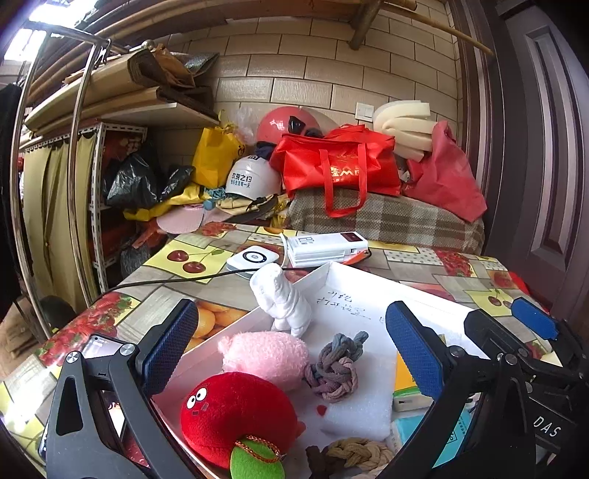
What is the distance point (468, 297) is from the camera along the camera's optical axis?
0.335 m

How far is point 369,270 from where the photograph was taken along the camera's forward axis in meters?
0.428

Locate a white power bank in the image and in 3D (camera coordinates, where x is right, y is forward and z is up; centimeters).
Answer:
(324, 247), at (5.8, 40.1, -1.0)

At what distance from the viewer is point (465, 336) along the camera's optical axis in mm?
217

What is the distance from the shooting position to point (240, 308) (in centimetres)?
26.7

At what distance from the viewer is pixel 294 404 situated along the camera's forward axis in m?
0.147

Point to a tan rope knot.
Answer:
(359,453)

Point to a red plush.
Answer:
[236,409]

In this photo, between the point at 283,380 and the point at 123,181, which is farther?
the point at 123,181

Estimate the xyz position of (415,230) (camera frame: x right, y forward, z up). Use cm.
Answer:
(40.3, 65.9, 3.7)

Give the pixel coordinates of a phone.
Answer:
(99, 346)

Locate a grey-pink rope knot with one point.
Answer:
(337, 365)

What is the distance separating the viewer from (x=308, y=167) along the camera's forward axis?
635 mm

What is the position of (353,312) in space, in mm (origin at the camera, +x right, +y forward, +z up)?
(82, 281, -93)

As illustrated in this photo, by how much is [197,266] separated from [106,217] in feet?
2.312

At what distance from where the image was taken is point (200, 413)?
8.2 cm

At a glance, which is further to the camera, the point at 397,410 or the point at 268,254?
the point at 268,254

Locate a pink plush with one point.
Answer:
(265, 354)

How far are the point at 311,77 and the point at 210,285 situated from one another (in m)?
0.984

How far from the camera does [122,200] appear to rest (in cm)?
66.8

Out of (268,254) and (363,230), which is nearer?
(268,254)

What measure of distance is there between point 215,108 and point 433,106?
3.490 feet

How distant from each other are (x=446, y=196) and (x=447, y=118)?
22.90 inches
